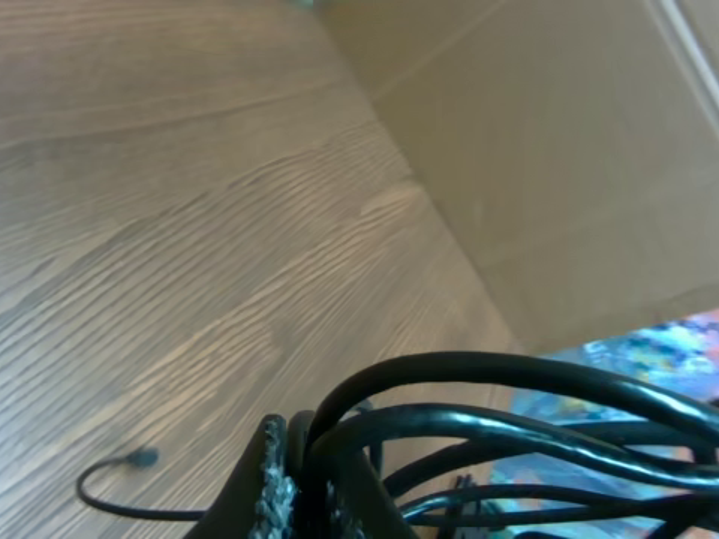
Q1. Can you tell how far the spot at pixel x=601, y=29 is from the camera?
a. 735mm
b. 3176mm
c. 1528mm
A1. a. 735mm

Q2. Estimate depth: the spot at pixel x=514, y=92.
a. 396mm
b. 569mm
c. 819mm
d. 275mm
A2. c. 819mm

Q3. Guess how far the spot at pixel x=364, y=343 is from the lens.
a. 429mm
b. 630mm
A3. b. 630mm

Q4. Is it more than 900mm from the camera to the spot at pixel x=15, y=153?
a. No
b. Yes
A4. a. No

